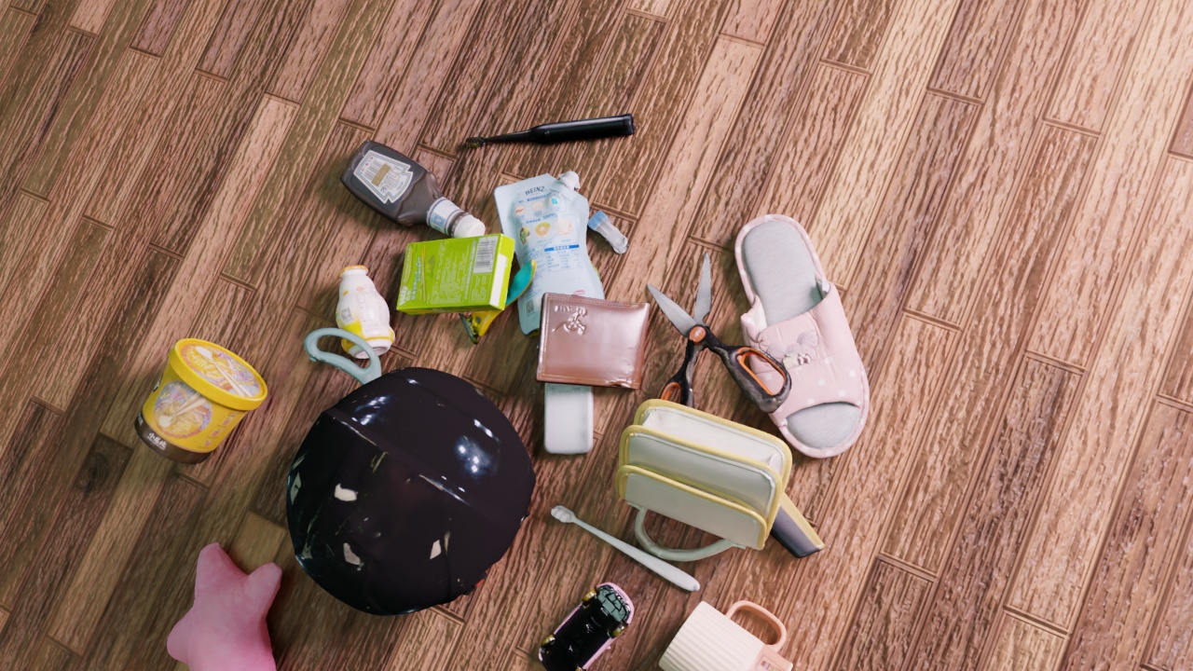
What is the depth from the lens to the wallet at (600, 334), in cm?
94.6
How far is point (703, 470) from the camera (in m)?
0.828
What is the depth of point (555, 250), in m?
0.982
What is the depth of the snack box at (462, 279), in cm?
100.1
